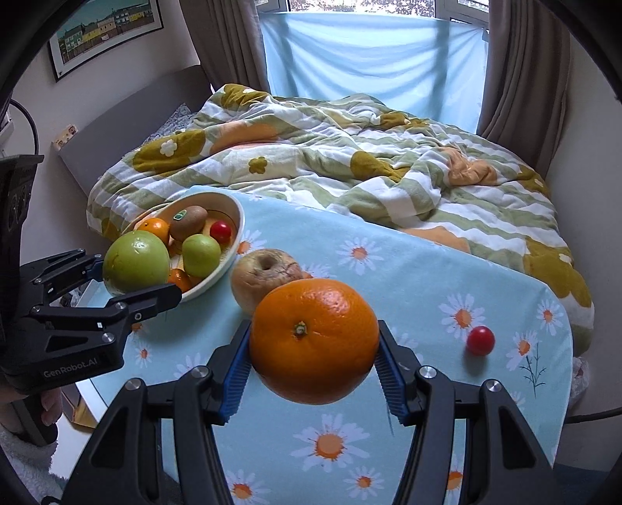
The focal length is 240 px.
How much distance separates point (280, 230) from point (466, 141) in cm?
98.4

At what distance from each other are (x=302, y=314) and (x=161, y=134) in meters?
1.373

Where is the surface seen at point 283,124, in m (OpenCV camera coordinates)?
(-0.103, -0.532, 0.788)

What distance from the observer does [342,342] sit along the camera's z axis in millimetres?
84

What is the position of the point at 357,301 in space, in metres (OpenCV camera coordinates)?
(0.019, 0.015, 0.097)

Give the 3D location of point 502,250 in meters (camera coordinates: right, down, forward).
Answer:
(0.427, -0.034, 0.409)

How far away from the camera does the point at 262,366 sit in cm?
8.9

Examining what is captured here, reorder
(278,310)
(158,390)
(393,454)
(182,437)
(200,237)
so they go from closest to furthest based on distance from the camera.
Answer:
(182,437)
(158,390)
(278,310)
(393,454)
(200,237)

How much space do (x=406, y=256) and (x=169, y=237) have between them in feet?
1.099

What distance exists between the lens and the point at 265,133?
0.793m

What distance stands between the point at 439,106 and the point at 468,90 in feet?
0.725

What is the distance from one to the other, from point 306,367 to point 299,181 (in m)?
0.650

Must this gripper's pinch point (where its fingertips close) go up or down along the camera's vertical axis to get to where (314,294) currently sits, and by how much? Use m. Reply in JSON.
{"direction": "up", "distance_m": 0.025}

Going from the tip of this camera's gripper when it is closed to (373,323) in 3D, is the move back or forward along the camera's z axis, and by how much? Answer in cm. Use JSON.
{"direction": "back", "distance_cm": 3.5}

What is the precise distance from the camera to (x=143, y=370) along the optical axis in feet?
0.728

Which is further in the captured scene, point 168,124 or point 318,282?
point 168,124

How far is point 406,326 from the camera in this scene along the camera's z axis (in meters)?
0.229

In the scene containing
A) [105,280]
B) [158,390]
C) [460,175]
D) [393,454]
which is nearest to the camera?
[158,390]

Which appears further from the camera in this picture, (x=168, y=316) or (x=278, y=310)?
(x=168, y=316)

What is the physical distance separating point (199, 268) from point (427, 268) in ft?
0.879

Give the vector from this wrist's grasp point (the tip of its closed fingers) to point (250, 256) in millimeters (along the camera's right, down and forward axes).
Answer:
(-60, -46, 101)

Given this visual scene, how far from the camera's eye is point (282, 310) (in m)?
0.094

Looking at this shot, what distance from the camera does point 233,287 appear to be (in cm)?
21.9

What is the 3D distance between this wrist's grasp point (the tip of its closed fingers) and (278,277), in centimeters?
8.9

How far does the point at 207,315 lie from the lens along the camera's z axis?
26.0 centimetres

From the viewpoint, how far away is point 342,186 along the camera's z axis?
65.3 centimetres
